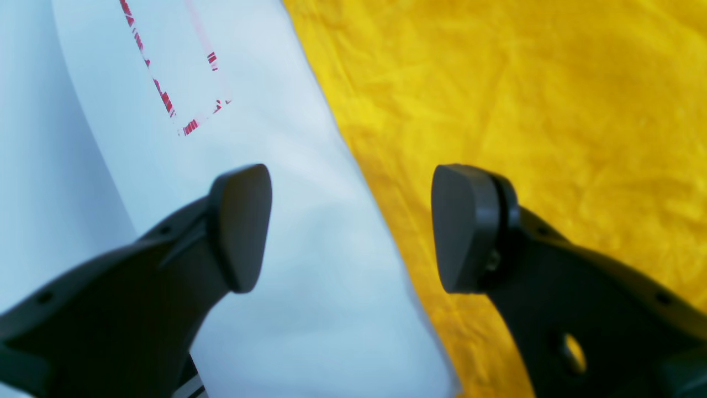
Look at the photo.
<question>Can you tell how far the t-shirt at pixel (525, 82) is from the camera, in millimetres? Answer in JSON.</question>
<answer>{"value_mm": 157}</answer>
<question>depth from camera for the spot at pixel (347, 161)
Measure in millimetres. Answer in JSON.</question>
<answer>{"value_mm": 214}</answer>
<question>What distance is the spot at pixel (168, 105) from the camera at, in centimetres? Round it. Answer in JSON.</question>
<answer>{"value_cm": 29}</answer>
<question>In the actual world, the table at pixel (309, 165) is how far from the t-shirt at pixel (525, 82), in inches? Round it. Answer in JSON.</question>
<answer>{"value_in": 6}</answer>
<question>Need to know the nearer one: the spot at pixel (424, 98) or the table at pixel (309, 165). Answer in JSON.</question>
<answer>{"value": "spot at pixel (424, 98)"}</answer>
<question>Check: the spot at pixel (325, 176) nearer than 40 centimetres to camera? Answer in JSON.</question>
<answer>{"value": true}</answer>
